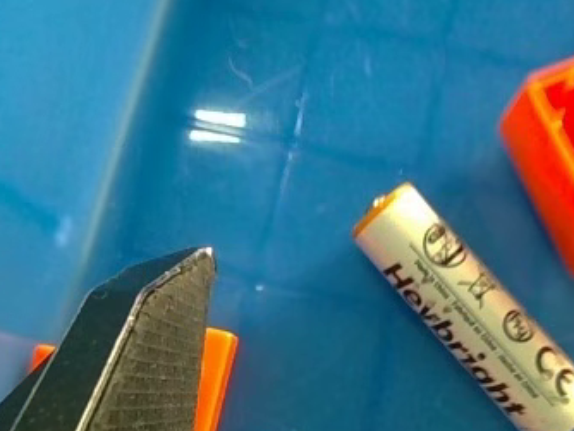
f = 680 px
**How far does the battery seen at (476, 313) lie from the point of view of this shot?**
around 12.1 centimetres

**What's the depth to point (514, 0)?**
around 15.0 centimetres

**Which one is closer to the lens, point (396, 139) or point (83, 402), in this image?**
point (83, 402)

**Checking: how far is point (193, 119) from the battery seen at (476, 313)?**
around 7.1 centimetres

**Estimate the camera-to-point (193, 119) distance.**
around 14.6 centimetres

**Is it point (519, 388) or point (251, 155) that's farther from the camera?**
point (251, 155)

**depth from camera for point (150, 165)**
around 14.3 centimetres

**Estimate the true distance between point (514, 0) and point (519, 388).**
around 8.6 centimetres

